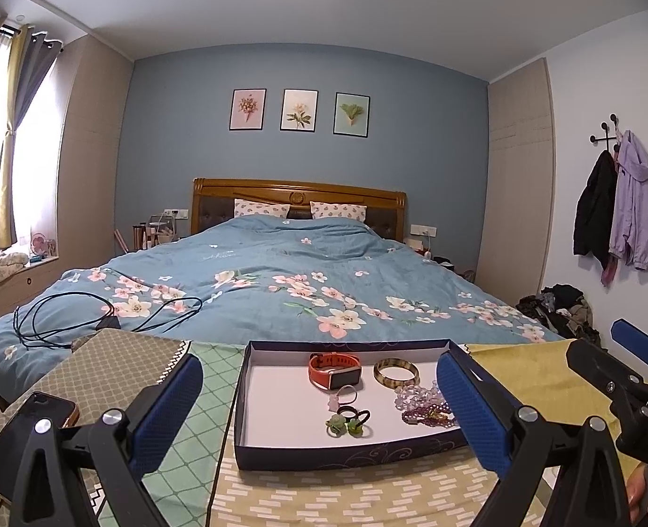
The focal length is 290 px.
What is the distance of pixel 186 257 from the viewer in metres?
1.166

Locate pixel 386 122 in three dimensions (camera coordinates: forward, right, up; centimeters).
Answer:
(230.7, 55.2, 125.0)

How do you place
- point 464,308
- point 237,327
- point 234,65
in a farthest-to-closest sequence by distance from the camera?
point 234,65 > point 464,308 > point 237,327

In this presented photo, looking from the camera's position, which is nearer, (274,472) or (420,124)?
(274,472)

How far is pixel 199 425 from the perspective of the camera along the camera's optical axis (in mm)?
231

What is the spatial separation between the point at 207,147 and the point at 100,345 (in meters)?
2.366

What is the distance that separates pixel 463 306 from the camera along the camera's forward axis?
95.9 centimetres

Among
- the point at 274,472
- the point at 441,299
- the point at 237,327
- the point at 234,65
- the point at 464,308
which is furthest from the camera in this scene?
the point at 234,65

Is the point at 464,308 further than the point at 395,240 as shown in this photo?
No

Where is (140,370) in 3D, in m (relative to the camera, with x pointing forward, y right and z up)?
(0.294, -0.232, -0.133)

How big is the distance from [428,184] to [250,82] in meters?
1.853

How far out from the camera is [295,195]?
2309 millimetres

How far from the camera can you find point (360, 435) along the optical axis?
0.811 ft

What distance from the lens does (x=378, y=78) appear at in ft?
7.284

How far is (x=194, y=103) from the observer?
2.175m

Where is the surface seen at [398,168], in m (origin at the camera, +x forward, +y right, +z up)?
(2.396, 0.650, 0.833)

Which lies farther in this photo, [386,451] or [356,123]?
[356,123]

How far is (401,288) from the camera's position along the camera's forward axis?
3.712 ft

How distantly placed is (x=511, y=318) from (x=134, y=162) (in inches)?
121.04

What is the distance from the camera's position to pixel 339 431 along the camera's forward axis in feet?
0.820

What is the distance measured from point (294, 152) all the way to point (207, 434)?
7.801ft

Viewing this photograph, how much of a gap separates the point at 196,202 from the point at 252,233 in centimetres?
78.4

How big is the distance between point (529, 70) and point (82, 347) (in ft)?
9.890
